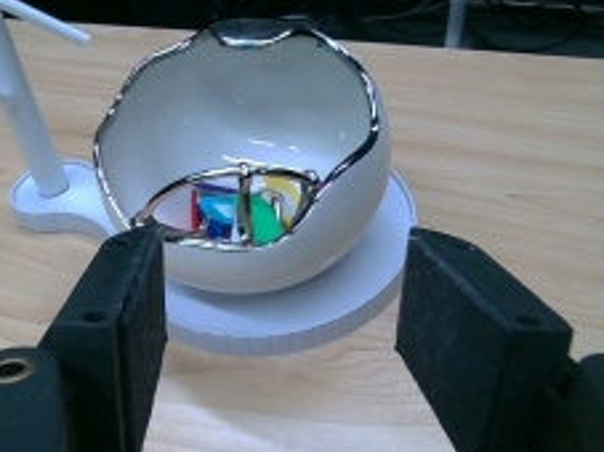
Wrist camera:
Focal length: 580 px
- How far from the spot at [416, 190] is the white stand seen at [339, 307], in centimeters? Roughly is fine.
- distance from the white stand seen at [339, 307] to the spot at [416, 190] is roughly 11 centimeters
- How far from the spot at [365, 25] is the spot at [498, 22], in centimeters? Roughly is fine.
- distance from the spot at [498, 22] to the spot at [365, 25] is roughly 40 centimeters
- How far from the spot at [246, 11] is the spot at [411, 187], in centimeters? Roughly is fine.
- distance from the spot at [411, 187] to the spot at [246, 11] is roughly 165 centimeters
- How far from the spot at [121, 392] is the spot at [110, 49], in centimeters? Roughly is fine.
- distance from the spot at [110, 49] to the spot at [121, 392] is roughly 53 centimeters
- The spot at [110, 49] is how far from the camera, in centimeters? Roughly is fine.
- In camera coordinates, the spot at [110, 49] has a depth of 54 centimeters.
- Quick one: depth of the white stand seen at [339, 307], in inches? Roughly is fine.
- The white stand seen at [339, 307] appears at a camera distance of 11 inches.
